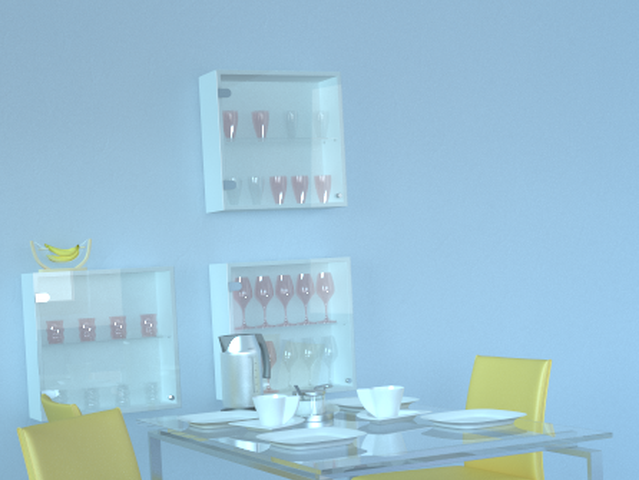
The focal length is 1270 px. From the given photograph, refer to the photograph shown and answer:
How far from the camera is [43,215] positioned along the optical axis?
13.0 ft

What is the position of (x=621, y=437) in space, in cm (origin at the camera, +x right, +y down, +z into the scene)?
(117, 77, 496)

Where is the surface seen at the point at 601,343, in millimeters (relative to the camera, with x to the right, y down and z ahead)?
(1086, 400, 4936)

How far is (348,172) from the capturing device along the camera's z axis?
4473mm

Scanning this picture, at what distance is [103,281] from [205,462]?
735mm

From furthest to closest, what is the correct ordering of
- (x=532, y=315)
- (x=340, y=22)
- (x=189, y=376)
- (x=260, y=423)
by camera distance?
(x=532, y=315) > (x=340, y=22) > (x=189, y=376) > (x=260, y=423)

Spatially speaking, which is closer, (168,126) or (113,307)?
(113,307)

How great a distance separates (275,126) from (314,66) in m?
0.36

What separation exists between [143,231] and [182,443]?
100cm

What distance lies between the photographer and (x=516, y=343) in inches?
187

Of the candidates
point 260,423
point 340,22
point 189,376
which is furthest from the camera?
point 340,22

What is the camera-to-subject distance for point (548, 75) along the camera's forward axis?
4870 mm

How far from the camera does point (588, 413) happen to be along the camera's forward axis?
4.90 m

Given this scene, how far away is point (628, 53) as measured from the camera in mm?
5047

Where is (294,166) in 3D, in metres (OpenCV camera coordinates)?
(-0.08, -0.24, 4.20)

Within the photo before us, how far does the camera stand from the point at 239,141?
4.12 m

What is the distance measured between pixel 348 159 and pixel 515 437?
5.98ft

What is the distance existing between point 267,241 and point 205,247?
23 cm

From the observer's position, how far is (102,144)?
4.07 m

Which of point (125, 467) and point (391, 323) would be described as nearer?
point (125, 467)

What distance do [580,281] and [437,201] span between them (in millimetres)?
703

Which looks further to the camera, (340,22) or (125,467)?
(340,22)

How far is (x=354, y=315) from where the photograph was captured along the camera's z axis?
4.46 meters
